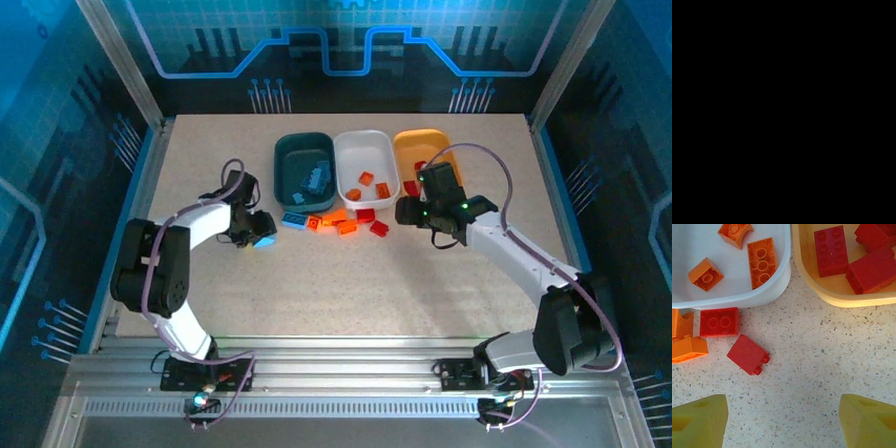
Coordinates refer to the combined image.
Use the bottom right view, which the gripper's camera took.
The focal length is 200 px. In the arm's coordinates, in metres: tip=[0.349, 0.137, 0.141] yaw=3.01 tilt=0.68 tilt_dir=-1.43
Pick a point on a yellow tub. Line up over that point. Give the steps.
Yellow tub: at (869, 298)
Spot straight below the gripper: (807, 384)
Offset right in the image ≈ 0.056 m
Offset up in the image ≈ 0.069 m
Image right, in the arm's axes = (cos(yaw), sin(yaw)) = (cos(3.01), sin(3.01)) = (-0.991, 0.131)
Image up, in the arm's axes = (-sin(yaw), cos(yaw)) = (-0.131, -0.991)
Move = offset right × image right + offset up × image up = 0.056 × (-0.991, 0.131) + 0.069 × (-0.131, -0.991) = (-0.065, -0.061) m
New position = tip + move = (0.349, 0.137) + (-0.065, -0.061) = (0.284, 0.076) m
Length of the move = √((-0.065)² + (-0.061)²) = 0.089 m
Lined up before moving (within 0.02 m)? 0.089 ≥ 0.02, so no
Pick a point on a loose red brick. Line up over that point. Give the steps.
Loose red brick: at (748, 354)
Spot straight below the gripper: (807, 384)
Offset right in the image ≈ -0.064 m
Offset up in the image ≈ 0.033 m
Image right, in the arm's axes = (cos(yaw), sin(yaw)) = (cos(3.01), sin(3.01)) = (-0.991, 0.131)
Image up, in the arm's axes = (-sin(yaw), cos(yaw)) = (-0.131, -0.991)
Move = offset right × image right + offset up × image up = -0.064 × (-0.991, 0.131) + 0.033 × (-0.131, -0.991) = (0.059, -0.041) m
New position = tip + move = (0.349, 0.137) + (0.059, -0.041) = (0.408, 0.096) m
Length of the move = √(0.059² + (-0.041)²) = 0.072 m
Lined up before moving (within 0.02 m)? 0.072 ≥ 0.02, so no
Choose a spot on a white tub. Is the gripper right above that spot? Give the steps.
White tub: at (674, 264)
Spot straight below the gripper: (807, 384)
Offset right in the image ≈ -0.159 m
Offset up in the image ≈ 0.148 m
Image right, in the arm's axes = (cos(yaw), sin(yaw)) = (cos(3.01), sin(3.01)) = (-0.991, 0.131)
Image up, in the arm's axes = (-sin(yaw), cos(yaw)) = (-0.131, -0.991)
Move = offset right × image right + offset up × image up = -0.159 × (-0.991, 0.131) + 0.148 × (-0.131, -0.991) = (0.138, -0.167) m
New position = tip + move = (0.349, 0.137) + (0.138, -0.167) = (0.487, -0.030) m
Length of the move = √(0.138² + (-0.167)²) = 0.217 m
Lined up (within 0.02 m)? 0.217 ≥ 0.02, so no
